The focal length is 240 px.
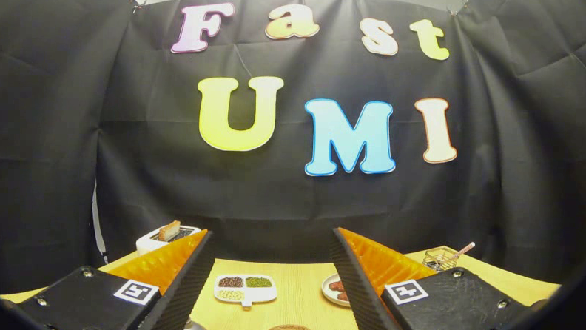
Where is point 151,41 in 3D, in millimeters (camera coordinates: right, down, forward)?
(-604, -592, 773)

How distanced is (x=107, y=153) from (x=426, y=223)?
4.154ft

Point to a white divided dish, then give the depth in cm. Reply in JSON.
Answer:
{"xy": [245, 288], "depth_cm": 54.0}

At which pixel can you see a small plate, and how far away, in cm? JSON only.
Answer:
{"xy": [336, 289], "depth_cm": 52.5}

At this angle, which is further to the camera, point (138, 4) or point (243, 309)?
point (138, 4)

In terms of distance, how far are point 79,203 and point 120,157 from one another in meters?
0.278

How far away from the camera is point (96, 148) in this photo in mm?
732

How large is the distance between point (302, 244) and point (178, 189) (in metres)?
0.469

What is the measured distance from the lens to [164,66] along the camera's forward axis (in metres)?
0.771

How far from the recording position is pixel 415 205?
813 millimetres

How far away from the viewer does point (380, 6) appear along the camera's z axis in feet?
2.795

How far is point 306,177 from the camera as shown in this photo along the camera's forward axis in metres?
0.795

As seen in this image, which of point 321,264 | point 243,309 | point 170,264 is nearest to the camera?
point 170,264

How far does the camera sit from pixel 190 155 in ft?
2.511

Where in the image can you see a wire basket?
[441, 257]

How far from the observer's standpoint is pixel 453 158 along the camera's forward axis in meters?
0.825

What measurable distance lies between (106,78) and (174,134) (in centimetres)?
47.8

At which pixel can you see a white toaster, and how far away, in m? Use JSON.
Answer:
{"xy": [149, 243], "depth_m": 0.445}

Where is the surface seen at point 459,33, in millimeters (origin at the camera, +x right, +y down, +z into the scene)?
(880, -719, 834)

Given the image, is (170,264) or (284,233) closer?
(170,264)

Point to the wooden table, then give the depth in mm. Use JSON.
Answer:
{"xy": [298, 305], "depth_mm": 479}

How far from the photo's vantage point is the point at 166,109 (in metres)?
0.764
